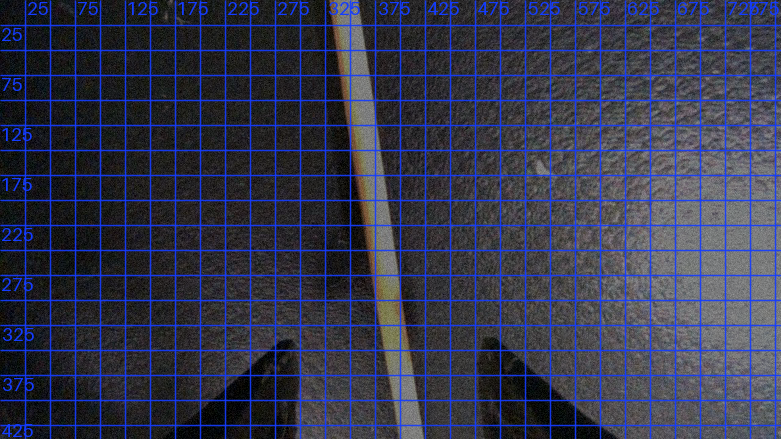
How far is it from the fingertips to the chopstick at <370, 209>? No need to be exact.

0.04 m.

